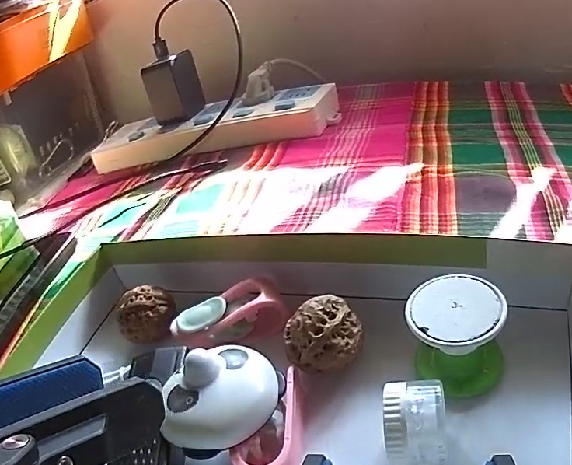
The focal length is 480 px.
> In this photo, does point (354, 26) lie less than 26 centimetres from the point the shot was taken from?
No.
> How far from the camera would you say point (81, 199) is?
The camera is 44.9 centimetres from point (81, 199).
> depth from camera for point (571, 384)
It's roughly 14.1 centimetres from the lens.
> Say which is more distant from the camera: point (447, 380) or point (284, 49).
Point (284, 49) is farther.
